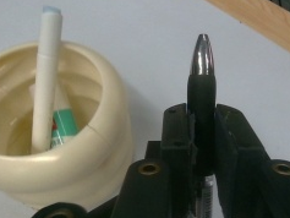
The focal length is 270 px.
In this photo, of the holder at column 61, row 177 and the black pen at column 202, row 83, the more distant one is the holder.
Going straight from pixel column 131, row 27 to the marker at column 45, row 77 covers 179mm.
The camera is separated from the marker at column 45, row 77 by 176mm.
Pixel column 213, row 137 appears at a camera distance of 96mm.
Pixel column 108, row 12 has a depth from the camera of 345mm.
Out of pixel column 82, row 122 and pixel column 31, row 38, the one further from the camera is pixel column 31, row 38.
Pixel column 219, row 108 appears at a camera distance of 96mm.
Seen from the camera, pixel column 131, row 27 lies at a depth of 330mm.
